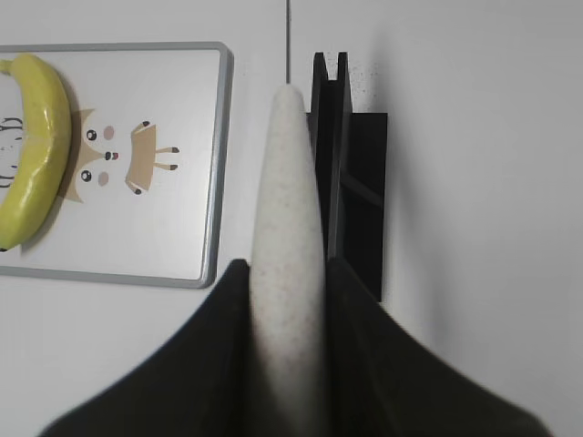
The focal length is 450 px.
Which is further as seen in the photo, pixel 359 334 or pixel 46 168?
pixel 46 168

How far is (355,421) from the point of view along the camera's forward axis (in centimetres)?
7.7

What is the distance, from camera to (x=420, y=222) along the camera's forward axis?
370mm

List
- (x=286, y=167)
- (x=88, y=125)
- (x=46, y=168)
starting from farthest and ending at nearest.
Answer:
1. (x=88, y=125)
2. (x=46, y=168)
3. (x=286, y=167)

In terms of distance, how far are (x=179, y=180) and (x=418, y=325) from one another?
0.779 feet

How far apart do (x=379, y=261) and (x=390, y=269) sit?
0.46 inches

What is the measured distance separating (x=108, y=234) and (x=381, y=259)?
0.794 ft

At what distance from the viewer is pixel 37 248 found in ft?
1.36

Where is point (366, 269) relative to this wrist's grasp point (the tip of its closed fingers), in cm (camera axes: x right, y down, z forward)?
(6.1, 3.0, 24.6)

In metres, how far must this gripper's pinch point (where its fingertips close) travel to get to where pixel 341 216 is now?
0.17

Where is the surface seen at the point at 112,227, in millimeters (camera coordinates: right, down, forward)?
(-163, 23, 405)

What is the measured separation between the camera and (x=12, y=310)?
1.362ft

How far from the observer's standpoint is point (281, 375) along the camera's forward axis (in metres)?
0.09

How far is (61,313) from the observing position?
16.05 inches

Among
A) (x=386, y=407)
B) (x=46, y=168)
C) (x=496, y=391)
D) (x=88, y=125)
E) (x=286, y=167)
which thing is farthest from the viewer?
(x=88, y=125)

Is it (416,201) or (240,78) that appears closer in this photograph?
(416,201)

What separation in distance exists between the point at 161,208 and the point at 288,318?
0.33 metres

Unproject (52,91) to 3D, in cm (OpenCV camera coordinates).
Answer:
(-21.3, -9.7, 39.9)

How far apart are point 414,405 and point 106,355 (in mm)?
396

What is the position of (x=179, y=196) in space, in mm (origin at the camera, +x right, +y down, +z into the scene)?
(-101, -5, 399)

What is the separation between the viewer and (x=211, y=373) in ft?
0.23

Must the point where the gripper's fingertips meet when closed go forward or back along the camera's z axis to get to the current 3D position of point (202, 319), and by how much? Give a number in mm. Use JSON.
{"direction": "back", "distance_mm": 33}

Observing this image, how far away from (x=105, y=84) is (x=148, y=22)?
0.07 meters

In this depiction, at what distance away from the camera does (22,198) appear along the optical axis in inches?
15.30

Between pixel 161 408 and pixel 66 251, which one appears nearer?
pixel 161 408

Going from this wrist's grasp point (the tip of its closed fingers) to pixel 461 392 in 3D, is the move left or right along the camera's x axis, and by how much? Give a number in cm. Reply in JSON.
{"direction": "right", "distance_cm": 2.5}

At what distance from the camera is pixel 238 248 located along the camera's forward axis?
392 millimetres
